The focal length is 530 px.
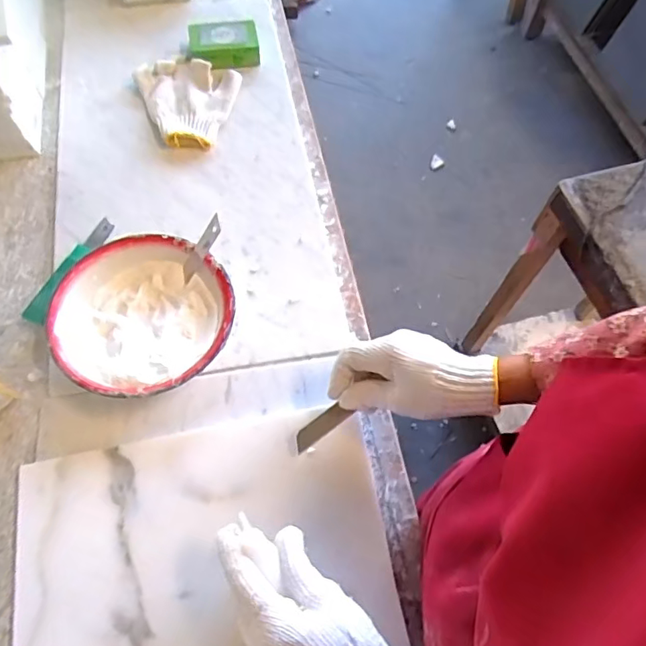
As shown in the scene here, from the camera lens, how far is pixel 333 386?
1.567ft

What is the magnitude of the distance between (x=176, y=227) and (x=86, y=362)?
0.207m

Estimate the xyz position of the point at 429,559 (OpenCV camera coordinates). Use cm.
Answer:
(8.1, 18.0, 40.1)

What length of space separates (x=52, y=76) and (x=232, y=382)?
0.544 metres

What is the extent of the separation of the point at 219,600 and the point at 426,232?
1472mm

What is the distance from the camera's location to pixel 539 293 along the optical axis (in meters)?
1.543

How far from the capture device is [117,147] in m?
0.666

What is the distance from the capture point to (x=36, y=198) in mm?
641

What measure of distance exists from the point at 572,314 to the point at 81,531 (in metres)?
1.211

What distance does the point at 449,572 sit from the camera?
377mm

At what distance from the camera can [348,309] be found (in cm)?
59.5

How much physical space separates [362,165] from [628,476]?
1741 mm

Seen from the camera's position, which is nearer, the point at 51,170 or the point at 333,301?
the point at 333,301

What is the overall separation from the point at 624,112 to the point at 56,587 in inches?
76.17

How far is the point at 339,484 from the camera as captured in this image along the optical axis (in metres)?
0.480

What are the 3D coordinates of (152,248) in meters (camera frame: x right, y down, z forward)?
(-0.178, -0.078, 0.551)

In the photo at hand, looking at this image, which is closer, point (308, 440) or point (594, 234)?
point (308, 440)

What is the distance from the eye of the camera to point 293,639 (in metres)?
0.340

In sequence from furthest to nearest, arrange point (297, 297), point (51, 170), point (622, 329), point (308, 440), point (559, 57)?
1. point (559, 57)
2. point (51, 170)
3. point (297, 297)
4. point (308, 440)
5. point (622, 329)

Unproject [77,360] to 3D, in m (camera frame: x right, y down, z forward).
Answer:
(-0.225, 0.035, 0.484)

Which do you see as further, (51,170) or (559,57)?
(559,57)

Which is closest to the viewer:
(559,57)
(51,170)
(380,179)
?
(51,170)

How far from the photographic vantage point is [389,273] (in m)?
1.689
